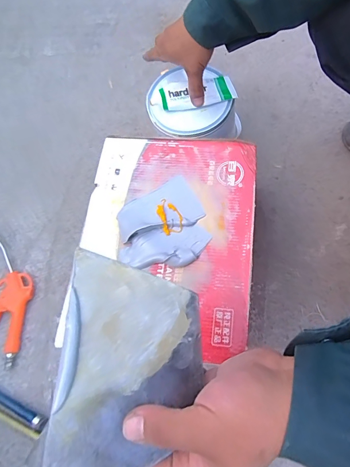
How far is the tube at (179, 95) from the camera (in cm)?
57.3
